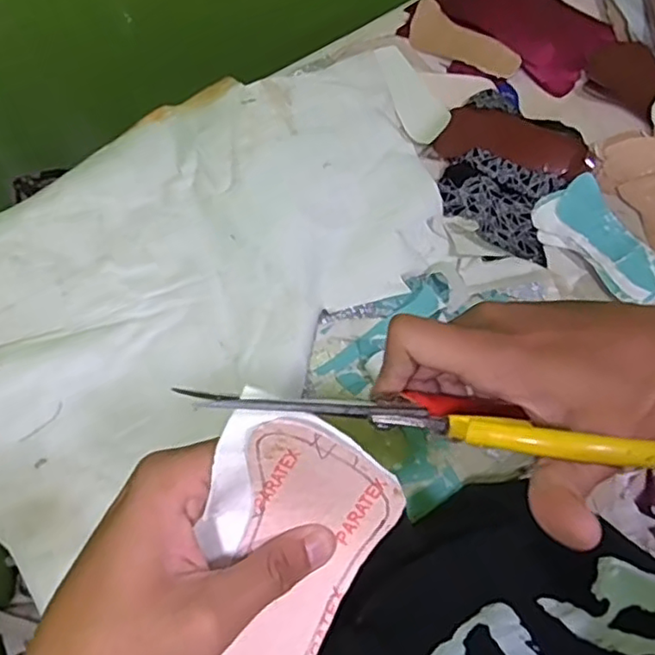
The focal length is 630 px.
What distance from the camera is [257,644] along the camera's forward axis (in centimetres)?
26.5

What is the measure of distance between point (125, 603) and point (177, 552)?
0.084 feet

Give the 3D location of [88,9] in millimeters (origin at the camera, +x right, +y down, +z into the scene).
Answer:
(-460, -612, 1177)

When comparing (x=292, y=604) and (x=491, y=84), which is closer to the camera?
(x=292, y=604)

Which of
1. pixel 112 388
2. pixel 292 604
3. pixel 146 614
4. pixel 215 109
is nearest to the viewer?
pixel 146 614

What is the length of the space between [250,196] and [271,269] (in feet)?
0.32

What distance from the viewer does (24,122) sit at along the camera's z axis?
142.5 cm

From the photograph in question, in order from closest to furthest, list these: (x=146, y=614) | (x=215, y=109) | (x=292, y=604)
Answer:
(x=146, y=614)
(x=292, y=604)
(x=215, y=109)

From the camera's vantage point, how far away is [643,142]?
0.80 m

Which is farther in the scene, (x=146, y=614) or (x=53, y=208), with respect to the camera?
(x=53, y=208)

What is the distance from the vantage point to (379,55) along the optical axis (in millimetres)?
842

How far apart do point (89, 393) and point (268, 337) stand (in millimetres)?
211

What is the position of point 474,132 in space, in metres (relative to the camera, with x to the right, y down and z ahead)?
(0.191, -0.255, 0.801)

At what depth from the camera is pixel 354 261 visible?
0.76 metres

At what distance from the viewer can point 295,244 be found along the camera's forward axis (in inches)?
29.65

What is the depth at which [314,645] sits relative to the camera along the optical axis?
0.27 m

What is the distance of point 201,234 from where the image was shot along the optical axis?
775 millimetres

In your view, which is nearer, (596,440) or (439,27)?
(596,440)

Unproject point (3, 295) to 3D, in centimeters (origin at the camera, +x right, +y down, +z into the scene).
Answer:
(-38.2, -4.0, 75.5)

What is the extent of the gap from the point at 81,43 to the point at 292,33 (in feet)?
1.81

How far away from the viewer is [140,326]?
758 millimetres

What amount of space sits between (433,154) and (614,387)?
0.60 metres

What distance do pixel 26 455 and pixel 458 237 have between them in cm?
55.4
